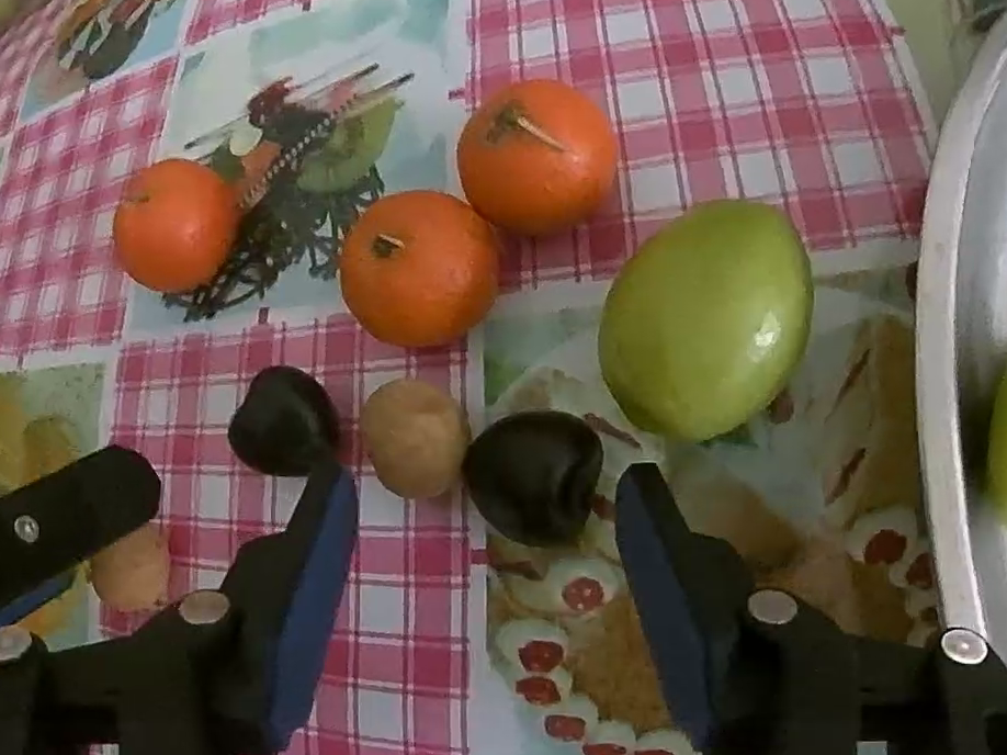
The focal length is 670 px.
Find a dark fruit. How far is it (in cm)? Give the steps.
Pixel: (533, 479)
Edges: (516, 544), (543, 409)
Apparent size = √((543 - 516)² + (544 - 409)²) = 138 px
Physical size ≈ 2.8 cm
Depth = focal length × physical size / apparent size = 670 × 2.8 / 138 = 13.6 cm
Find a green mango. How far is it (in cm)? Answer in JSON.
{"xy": [705, 319], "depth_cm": 11.3}
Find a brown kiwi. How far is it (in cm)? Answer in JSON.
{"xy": [418, 438], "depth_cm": 13.6}
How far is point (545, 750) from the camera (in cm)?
12.4
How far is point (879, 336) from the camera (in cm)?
13.1
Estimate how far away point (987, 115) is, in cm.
10.7
